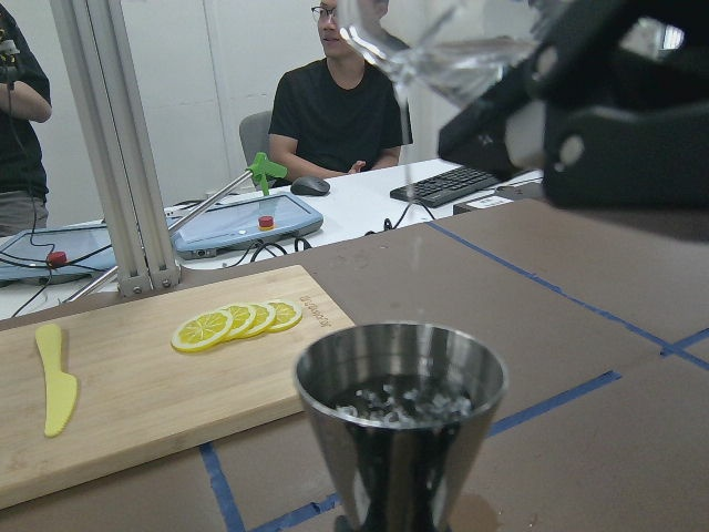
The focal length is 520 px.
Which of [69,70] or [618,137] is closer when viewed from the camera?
[618,137]

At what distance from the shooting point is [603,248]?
66.7 centimetres

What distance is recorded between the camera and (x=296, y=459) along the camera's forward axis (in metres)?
0.365

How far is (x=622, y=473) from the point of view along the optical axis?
0.339 m

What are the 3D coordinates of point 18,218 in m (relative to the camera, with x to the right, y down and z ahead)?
(-0.878, -0.130, 1.339)

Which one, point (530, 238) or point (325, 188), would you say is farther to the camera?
point (325, 188)

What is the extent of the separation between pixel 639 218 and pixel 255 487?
1.060ft

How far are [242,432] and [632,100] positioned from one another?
359 mm

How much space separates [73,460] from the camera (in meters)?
0.350

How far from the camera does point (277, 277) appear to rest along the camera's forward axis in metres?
0.598

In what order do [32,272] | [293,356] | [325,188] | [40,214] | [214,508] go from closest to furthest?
[214,508], [293,356], [32,272], [325,188], [40,214]

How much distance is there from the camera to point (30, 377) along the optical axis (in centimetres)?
43.8

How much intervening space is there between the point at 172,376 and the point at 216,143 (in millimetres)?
2230

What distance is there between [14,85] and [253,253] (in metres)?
0.824

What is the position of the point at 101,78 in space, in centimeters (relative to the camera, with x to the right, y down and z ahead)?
(-25.1, -18.9, 50.8)

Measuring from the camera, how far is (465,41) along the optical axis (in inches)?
4.18

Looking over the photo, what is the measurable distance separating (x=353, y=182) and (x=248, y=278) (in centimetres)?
84.8

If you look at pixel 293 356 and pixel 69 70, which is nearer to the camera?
pixel 293 356

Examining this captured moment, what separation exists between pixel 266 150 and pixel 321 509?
165.7cm

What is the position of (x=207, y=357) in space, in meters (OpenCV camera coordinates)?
(-0.130, 0.078, 0.455)

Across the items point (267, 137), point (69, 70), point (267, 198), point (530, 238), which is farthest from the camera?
point (267, 137)

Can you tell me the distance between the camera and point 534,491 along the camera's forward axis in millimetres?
329

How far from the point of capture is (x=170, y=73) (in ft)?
7.501
